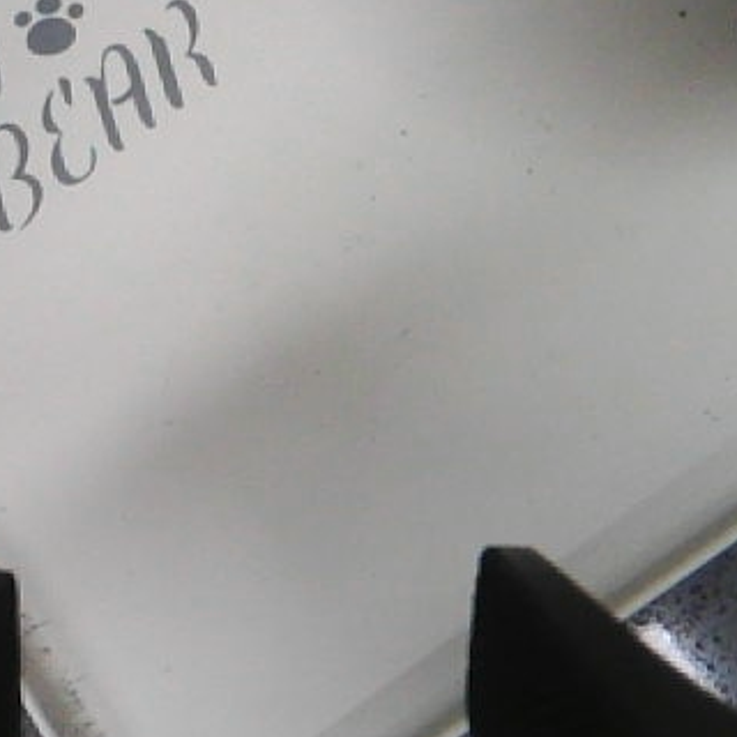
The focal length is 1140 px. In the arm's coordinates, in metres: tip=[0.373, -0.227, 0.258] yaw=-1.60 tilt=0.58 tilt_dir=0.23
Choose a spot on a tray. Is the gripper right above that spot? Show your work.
Tray: pixel (272, 229)
Where the gripper would land: (335, 588)
Offset right in the image ≈ -0.017 m
Offset up in the image ≈ 0.097 m
Image right, in the arm's axes = (cos(yaw), sin(yaw)) = (cos(-1.60), sin(-1.60)) = (-0.029, -1.000)
Image up, in the arm's axes = (-sin(yaw), cos(yaw)) = (1.000, -0.029)
Move = offset right × image right + offset up × image up = -0.017 × (-0.029, -1.000) + 0.097 × (1.000, -0.029) = (0.097, 0.014) m
Goal = tip + move = (0.373, -0.227) + (0.097, 0.014) = (0.470, -0.213) m
Length of the move = √(0.097² + 0.014²) = 0.098 m
Lined up (within 0.02 m)? 0.098 ≥ 0.02, so no
